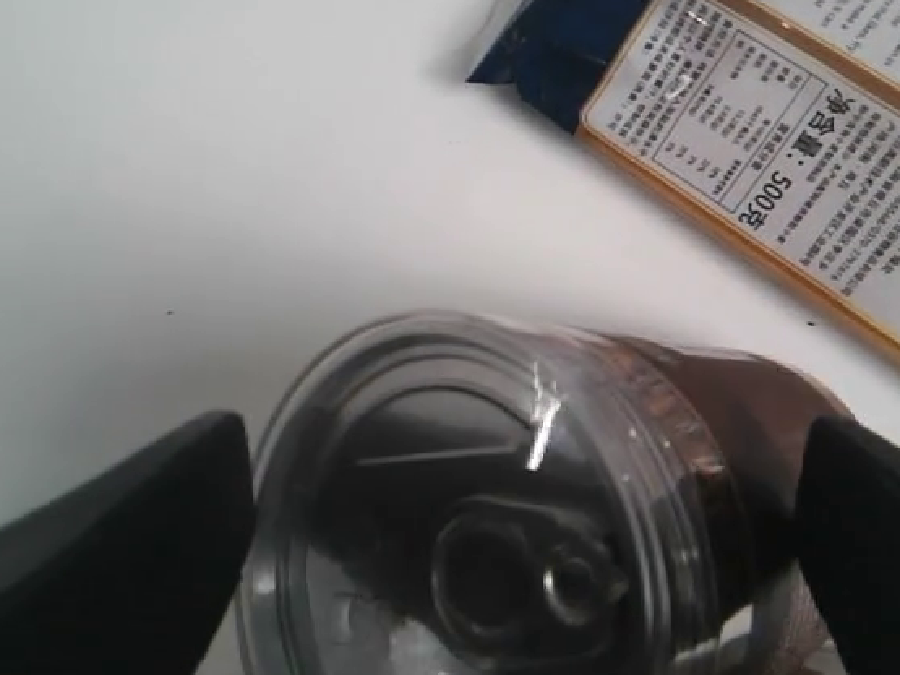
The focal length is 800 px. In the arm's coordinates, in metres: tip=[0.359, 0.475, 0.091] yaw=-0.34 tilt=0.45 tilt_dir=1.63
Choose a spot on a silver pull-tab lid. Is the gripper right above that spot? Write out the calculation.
Silver pull-tab lid: pixel (487, 568)
Going straight down, the gripper lands at: (526, 515)
Error right in the image ≈ -0.003 m
Error up in the image ≈ -0.003 m
Image right, in the arm's axes = (cos(yaw), sin(yaw)) = (cos(-0.34), sin(-0.34)) = (0.943, -0.333)
Image up, in the arm's axes = (-sin(yaw), cos(yaw)) = (0.333, 0.943)
Move = error right × image right + error up × image up = -0.003 × (0.943, -0.333) + (-0.003) × (0.333, 0.943) = (-0.004, -0.002) m
Target = tip + move = (0.359, 0.475) + (-0.004, -0.002) = (0.355, 0.473) m
Distance to move = √((-0.004)² + (-0.002)²) = 0.004 m
Lined up (within 0.02 m)? 0.004 < 0.02, so yes
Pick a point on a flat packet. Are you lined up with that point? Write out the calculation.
Flat packet: pixel (810, 146)
Going straight down, the gripper lands at: (526, 515)
Error right in the image ≈ 0.057 m
Error up in the image ≈ 0.076 m
Image right, in the arm's axes = (cos(yaw), sin(yaw)) = (cos(-0.34), sin(-0.34)) = (0.943, -0.333)
Image up, in the arm's axes = (-sin(yaw), cos(yaw)) = (0.333, 0.943)
Move = error right × image right + error up × image up = 0.057 × (0.943, -0.333) + 0.076 × (0.333, 0.943) = (0.079, 0.053) m
Target = tip + move = (0.359, 0.475) + (0.079, 0.053) = (0.438, 0.528) m
Distance to move = √(0.079² + 0.053²) = 0.095 m
Lined up (within 0.02 m)? 0.095 ≥ 0.02, so no
